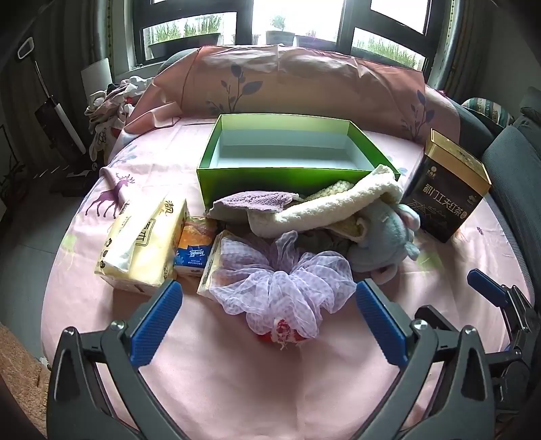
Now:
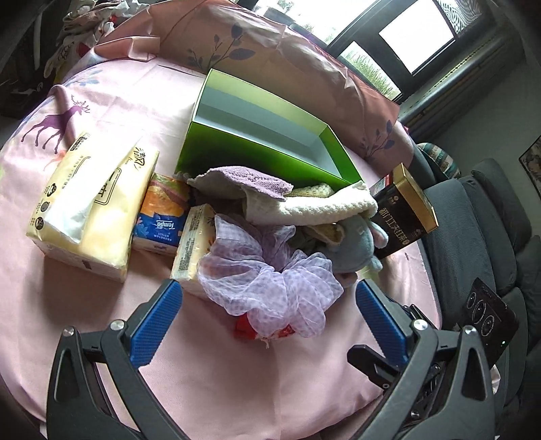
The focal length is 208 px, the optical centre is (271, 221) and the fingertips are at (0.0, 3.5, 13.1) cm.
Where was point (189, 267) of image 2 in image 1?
[207, 281]
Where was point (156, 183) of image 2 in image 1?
[189, 223]
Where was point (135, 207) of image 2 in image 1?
[167, 243]
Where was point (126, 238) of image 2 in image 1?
[162, 265]
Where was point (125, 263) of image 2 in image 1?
[161, 282]
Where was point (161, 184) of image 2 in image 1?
[192, 223]
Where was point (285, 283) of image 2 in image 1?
[268, 284]
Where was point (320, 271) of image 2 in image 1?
[320, 269]
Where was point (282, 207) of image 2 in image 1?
[278, 217]
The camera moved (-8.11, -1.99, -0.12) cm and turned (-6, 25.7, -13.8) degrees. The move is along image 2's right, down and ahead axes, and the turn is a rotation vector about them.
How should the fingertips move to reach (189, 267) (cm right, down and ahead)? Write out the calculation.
Match in image 1: (207, 281)
Lens distortion: small
Without the rotation = (207, 281) rotated by (6, -25.7, 13.8) degrees = (67, 238)
Parallax in x = 67 - 189 = -122 px
Pixels from centre = 67 - 271 = -204 px
Depth = (focal length * move right - pixels from centre * move ahead) / parallax = (208 * (-8.11) - (-204) * (-0.12)) / (-122) = (-1686.88 - 24.48) / (-122) = -1711.36 / (-122) = 14.0 cm
Right of the camera: about -5.9 cm
Down from the camera: about 3.3 cm
Offset = (right, down, depth) - fingertips = (-5.9, 3.3, 14.0) - (0.0, 3.5, 13.1) = (-5.9, -0.2, 0.9) cm
Between the fingers? no
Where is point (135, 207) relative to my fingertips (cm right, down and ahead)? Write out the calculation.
Match in image 1: (167, 243)
Lens distortion: significant, but it mostly cancels in the depth
Without the rotation = (167, 243) rotated by (6, -25.7, 13.8) degrees = (2, 174)
Parallax in x = 2 - 135 = -133 px
Pixels from centre = 2 - 271 = -269 px
Depth = (focal length * move right - pixels from centre * move ahead) / parallax = (208 * (-8.11) - (-269) * (-0.12)) / (-133) = (-1686.88 - 32.28) / (-133) = -1719.16 / (-133) = 12.9 cm
Right of the camera: about -10.0 cm
Down from the camera: about -1.0 cm
Offset = (right, down, depth) - fingertips = (-10.0, -1.0, 12.9) - (0.0, 3.5, 13.1) = (-10.0, -4.5, -0.2) cm
Between the fingers? no
